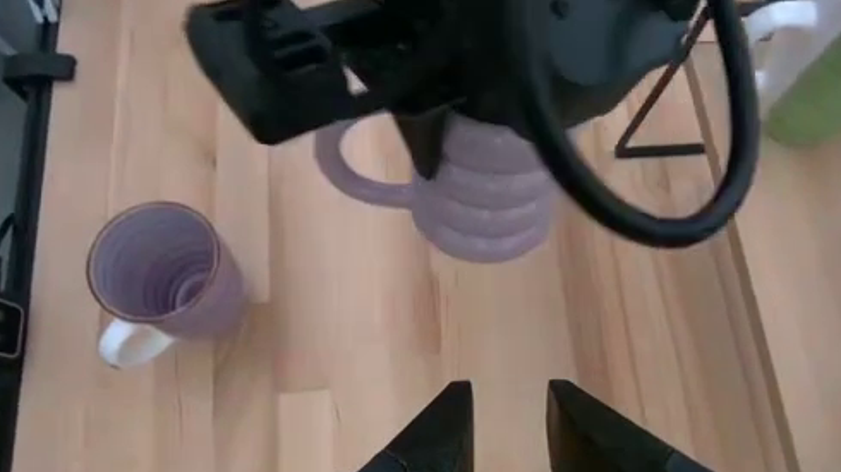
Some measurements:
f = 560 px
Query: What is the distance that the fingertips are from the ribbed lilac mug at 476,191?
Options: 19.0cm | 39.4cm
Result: 19.0cm
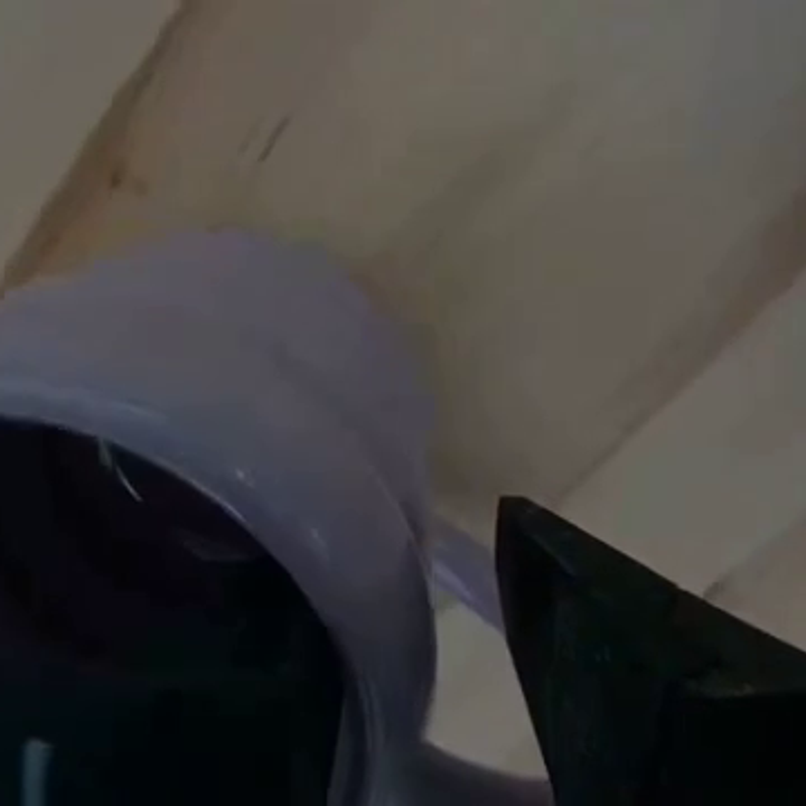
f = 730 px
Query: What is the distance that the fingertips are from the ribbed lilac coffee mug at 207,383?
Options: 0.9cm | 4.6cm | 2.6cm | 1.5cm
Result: 4.6cm
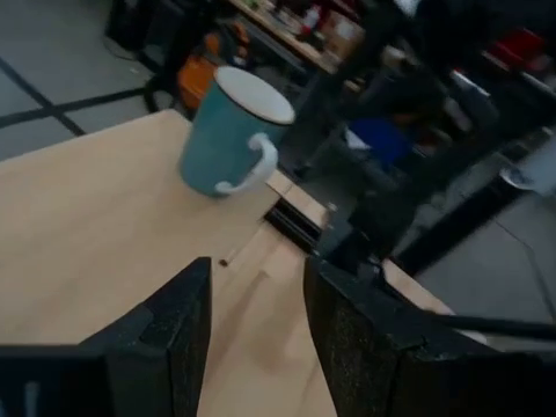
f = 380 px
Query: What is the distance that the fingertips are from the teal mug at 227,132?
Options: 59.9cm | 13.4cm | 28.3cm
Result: 28.3cm
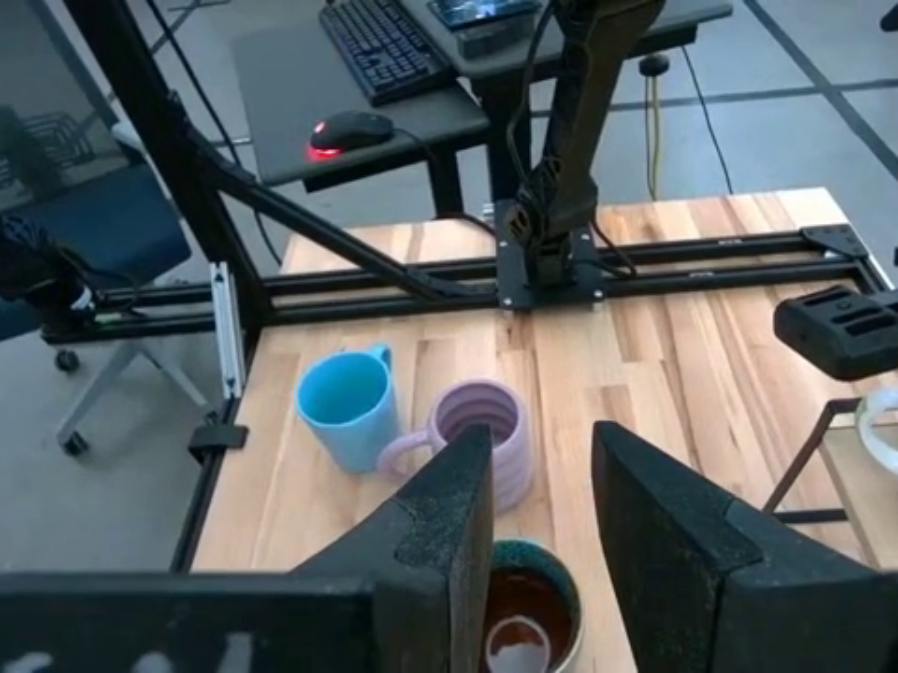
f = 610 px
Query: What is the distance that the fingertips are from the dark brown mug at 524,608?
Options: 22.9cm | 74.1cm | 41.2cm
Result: 41.2cm
